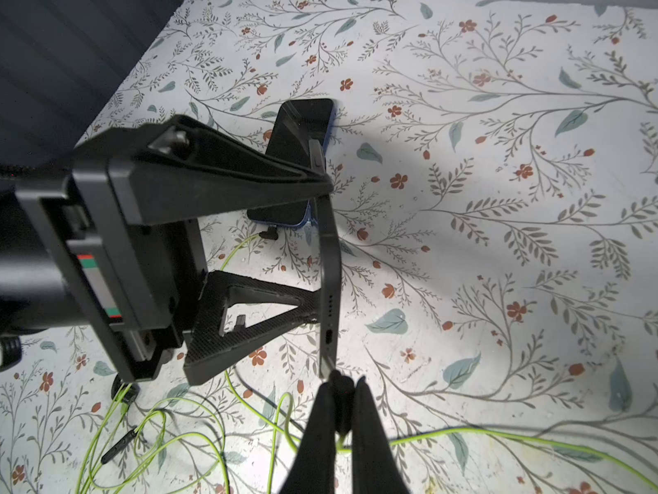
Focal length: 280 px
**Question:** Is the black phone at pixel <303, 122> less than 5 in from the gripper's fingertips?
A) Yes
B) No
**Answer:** B) No

